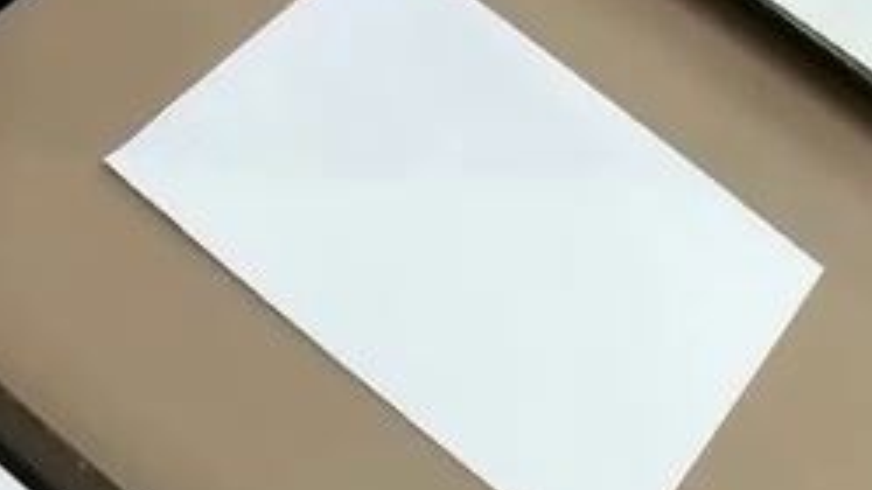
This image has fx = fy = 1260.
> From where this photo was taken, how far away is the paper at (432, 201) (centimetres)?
It's 59.9 cm away.
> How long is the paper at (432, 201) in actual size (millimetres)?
About 293 mm.
